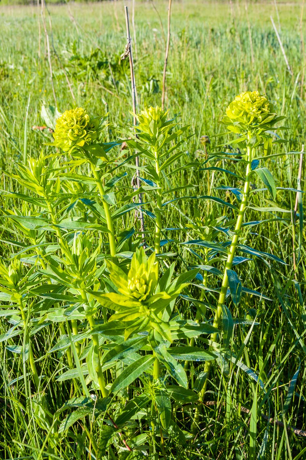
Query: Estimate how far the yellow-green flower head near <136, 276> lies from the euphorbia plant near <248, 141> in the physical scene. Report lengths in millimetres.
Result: ~361 millimeters
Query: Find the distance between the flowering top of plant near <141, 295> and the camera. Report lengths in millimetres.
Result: ~811 millimeters
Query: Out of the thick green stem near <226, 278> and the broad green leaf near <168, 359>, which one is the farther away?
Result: the thick green stem
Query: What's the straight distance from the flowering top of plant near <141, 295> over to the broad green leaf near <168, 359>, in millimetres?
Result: ~107 millimeters
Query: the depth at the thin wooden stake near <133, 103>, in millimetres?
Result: ~1275 millimeters
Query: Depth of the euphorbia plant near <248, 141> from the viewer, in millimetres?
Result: ~1010 millimeters
